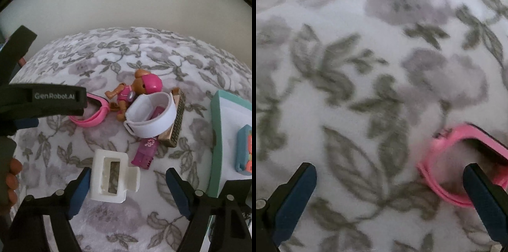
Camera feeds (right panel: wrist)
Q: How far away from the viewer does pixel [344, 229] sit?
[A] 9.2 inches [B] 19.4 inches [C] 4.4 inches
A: [C]
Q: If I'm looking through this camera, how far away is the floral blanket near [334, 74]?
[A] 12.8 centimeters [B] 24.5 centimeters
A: [A]
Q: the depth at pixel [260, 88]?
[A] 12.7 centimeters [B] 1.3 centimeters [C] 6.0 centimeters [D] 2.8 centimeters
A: [A]
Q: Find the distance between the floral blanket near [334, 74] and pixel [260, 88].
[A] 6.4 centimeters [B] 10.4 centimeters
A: [A]
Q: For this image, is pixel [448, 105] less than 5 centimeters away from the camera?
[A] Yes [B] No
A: [B]
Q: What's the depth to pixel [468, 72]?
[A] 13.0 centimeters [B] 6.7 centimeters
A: [A]
